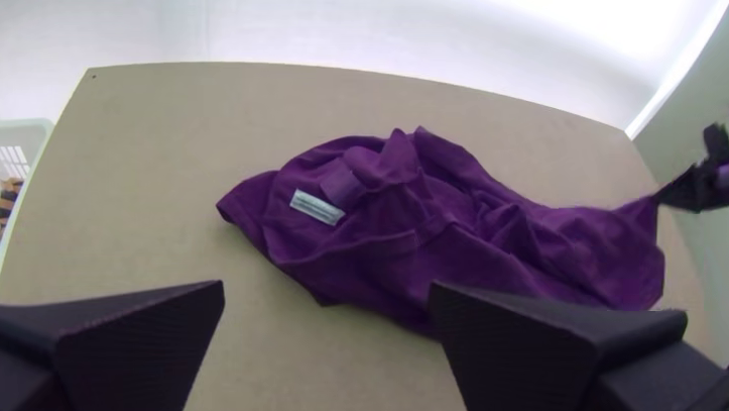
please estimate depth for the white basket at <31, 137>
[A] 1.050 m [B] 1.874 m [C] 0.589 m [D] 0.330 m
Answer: [D]
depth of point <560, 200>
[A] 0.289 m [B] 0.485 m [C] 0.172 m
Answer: [B]
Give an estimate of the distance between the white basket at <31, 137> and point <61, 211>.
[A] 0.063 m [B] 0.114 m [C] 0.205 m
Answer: [C]
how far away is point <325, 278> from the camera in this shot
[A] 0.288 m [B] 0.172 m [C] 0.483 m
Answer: [A]
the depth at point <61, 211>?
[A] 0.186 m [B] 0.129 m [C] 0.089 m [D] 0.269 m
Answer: [D]
